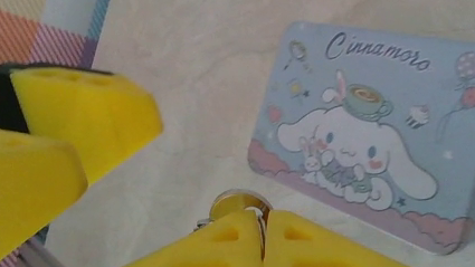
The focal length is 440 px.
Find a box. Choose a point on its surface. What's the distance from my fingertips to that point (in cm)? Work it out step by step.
Where the fingertips would meet: at (262, 236), depth: about 9.3 cm
Box: at (392, 127), depth: about 28.9 cm
Forward = object depth - fingertip depth = 28.9 - 9.3 = 19.6 cm
Right of the fingertips: about 8.9 cm
Down from the fingertips: about 0.3 cm
Distance = sqrt(forward^2 + right^2 + down^2) = sqrt(19.6^2 + 8.9^2 + 0.3^2) = 21.5 cm
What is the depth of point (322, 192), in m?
0.31
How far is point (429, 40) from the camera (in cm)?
28.6
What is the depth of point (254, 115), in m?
0.47
